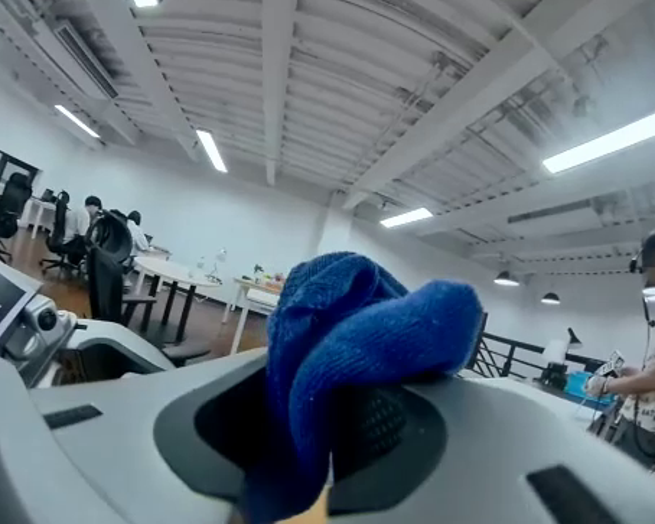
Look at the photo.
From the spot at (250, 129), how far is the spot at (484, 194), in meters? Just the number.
3.72
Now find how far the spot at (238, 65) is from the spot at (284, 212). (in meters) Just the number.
2.61
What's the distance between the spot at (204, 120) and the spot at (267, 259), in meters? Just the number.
2.65
